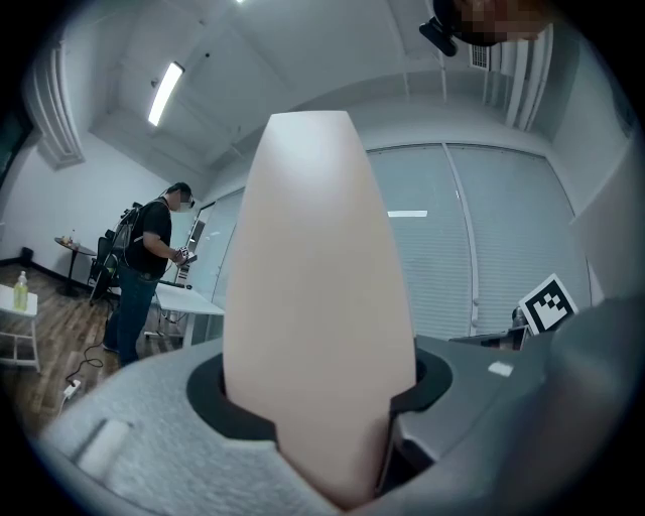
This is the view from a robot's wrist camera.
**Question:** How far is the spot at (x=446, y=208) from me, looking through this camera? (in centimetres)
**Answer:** Approximately 76.8 cm.

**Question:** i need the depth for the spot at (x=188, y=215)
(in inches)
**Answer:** Depth: 106.6 in.

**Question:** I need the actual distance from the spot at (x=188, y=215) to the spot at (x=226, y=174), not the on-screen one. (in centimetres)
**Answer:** Roughly 124.6 cm in a straight line.

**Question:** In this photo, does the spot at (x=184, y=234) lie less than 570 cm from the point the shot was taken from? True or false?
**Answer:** true

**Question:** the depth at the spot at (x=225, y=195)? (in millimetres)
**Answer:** The spot at (x=225, y=195) sits about 2262 mm away.

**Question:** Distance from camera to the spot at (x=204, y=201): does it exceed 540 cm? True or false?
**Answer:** false

